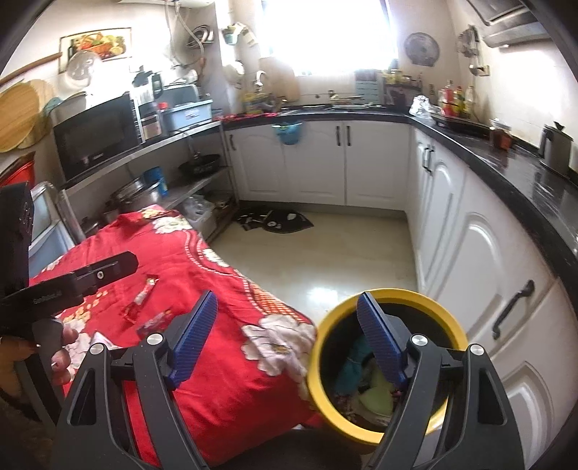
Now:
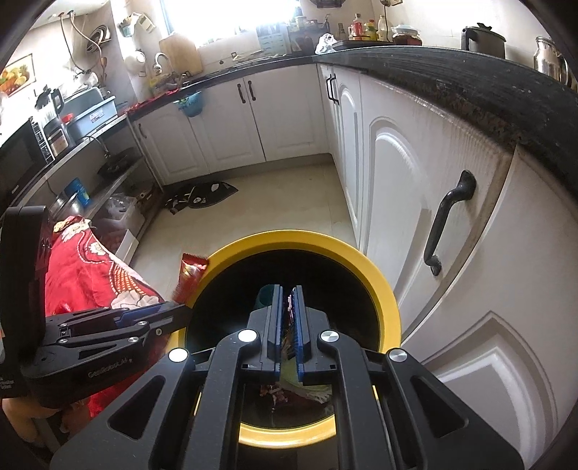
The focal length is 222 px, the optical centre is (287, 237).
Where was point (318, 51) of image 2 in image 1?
[413, 113]
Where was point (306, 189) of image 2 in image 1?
[378, 241]
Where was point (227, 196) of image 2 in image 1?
[302, 228]
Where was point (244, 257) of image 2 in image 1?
hidden
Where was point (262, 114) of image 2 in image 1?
[352, 161]
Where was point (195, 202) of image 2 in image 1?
[269, 225]
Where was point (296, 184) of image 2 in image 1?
[369, 234]
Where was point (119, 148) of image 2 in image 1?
[205, 151]
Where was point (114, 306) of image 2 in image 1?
[265, 326]
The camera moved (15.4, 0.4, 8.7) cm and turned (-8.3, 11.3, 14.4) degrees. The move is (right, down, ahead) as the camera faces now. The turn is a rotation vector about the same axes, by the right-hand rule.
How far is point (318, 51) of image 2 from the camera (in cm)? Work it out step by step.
Same point in image 1: (413, 113)
Lens distortion: too large to triangulate
Depth ~ 88.9 cm
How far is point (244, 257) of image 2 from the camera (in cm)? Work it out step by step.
Same point in image 1: hidden, so can't triangulate
Depth ~ 31.4 cm
